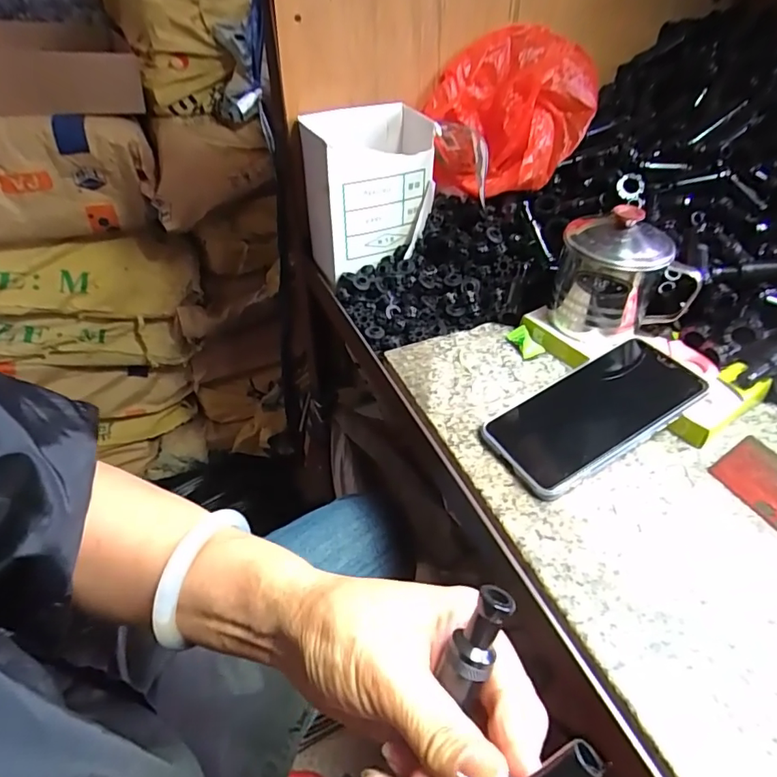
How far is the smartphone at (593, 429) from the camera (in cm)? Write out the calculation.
Edge pixels: (512, 471), (681, 363)
True size across the view ≈ 14.5 cm
Size in the image = √((681 − 512)² + (471 − 363)²) = 201 px
Focal length ≈ 510 px
Distance from the camera = focal length × true size ÷ size in the image = 510 × 14.5 ÷ 201 = 36.8 cm
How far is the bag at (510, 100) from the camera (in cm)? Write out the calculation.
Edge pixels: (421, 110), (597, 110)
True size across the view ≈ 18.3 cm
Size in the image = 597 − 421 = 176 px
Distance from the camera = focal length × true size ÷ size in the image = 510 × 18.3 ÷ 176 = 53.0 cm
